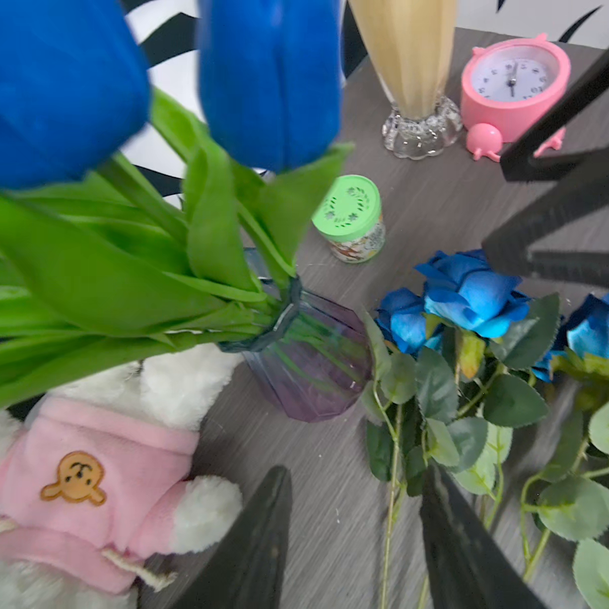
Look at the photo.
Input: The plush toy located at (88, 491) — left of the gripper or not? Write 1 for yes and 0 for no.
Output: 1
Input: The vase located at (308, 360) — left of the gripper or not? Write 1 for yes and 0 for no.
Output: 1
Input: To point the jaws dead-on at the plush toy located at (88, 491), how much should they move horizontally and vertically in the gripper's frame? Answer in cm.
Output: left: 18.2 cm and down: 13.4 cm
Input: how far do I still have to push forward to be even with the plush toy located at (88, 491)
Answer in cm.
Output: 9.1 cm
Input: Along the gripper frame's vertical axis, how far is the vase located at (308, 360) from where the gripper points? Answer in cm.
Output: down: 4.7 cm
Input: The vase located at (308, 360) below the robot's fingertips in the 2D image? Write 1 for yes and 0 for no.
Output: 0
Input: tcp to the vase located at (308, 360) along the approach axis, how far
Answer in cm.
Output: 11.5 cm
